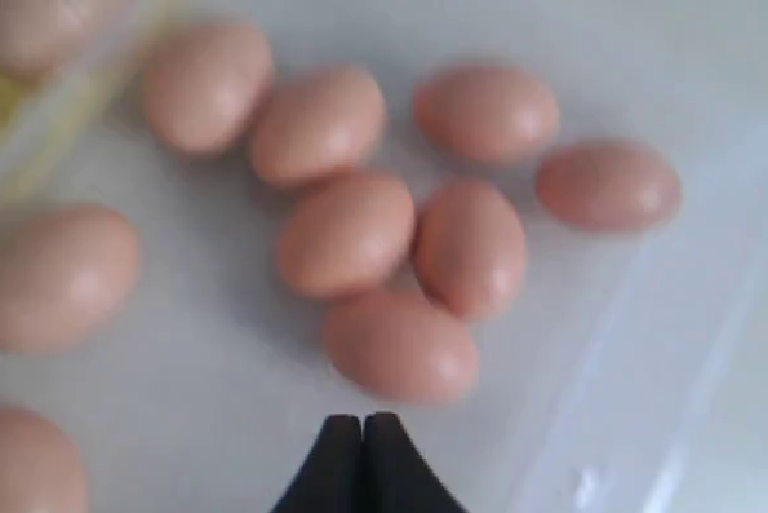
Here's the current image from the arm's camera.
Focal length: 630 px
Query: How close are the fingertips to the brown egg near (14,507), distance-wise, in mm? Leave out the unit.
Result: 123
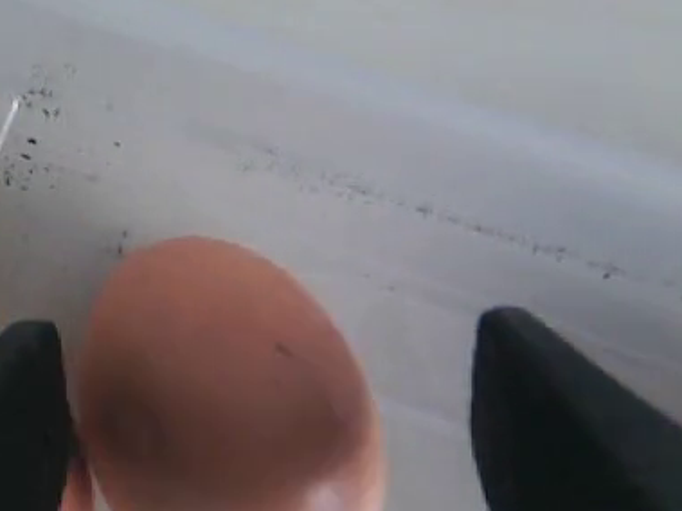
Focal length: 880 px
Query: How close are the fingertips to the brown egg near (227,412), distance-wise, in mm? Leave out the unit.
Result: 6
